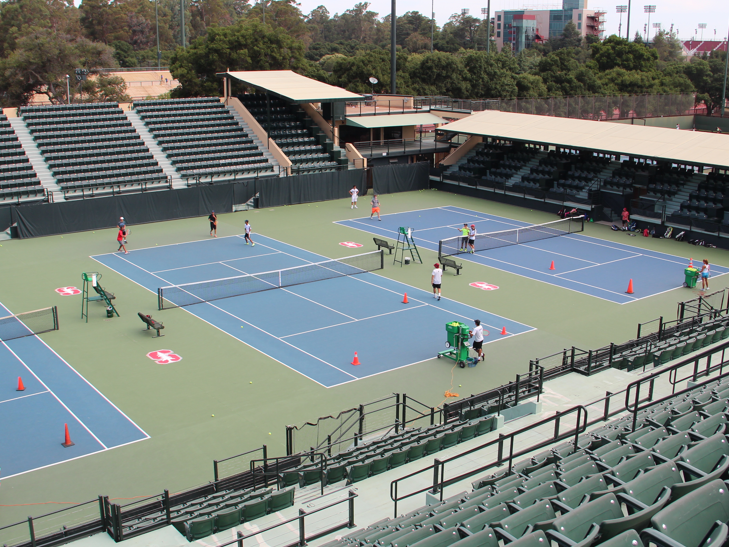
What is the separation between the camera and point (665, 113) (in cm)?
7592

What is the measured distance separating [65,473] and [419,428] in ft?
25.8

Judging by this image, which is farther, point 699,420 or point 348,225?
point 348,225

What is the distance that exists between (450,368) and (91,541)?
39.2ft

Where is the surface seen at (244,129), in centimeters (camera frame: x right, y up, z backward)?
(-808, 969, -5161)

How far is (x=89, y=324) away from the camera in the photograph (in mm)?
26088

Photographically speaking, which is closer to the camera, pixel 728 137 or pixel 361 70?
pixel 728 137

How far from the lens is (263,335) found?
25.2 metres

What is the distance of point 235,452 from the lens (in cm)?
1782

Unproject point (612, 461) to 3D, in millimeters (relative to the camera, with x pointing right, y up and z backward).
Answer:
(3052, -2318, -9426)

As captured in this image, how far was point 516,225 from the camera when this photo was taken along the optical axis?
41933mm

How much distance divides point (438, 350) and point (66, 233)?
23438mm

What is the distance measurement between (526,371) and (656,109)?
60.5 m

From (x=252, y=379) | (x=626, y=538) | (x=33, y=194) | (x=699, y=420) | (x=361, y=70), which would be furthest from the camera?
(x=361, y=70)

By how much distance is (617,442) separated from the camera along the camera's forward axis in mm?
10744

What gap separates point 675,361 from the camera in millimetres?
20827

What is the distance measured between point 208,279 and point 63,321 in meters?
6.35

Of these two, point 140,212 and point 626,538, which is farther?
point 140,212

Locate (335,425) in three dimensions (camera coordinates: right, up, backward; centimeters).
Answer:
(-72, -375, -1896)

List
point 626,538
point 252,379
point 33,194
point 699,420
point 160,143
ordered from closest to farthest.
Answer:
point 626,538
point 699,420
point 252,379
point 33,194
point 160,143

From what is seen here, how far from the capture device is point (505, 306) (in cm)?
2824

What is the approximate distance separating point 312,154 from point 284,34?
86.2 feet

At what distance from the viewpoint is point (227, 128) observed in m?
51.1
